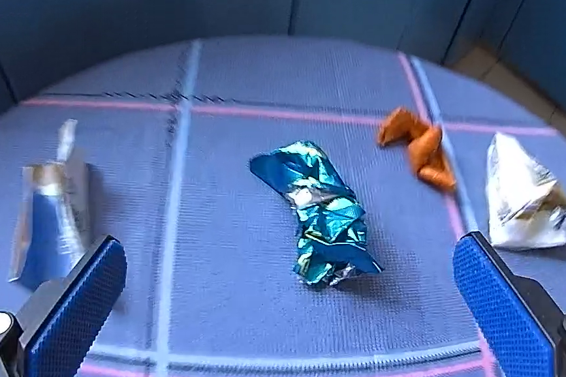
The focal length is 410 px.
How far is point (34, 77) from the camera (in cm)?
32.4
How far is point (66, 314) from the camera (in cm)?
7.2
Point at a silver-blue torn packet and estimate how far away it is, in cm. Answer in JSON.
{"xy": [54, 214], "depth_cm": 16.9}
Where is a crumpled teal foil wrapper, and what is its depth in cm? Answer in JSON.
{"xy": [323, 214], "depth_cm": 18.2}
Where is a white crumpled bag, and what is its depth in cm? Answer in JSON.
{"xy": [525, 198], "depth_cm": 20.3}
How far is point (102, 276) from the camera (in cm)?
9.1
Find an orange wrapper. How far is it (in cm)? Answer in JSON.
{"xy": [420, 145], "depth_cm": 23.1}
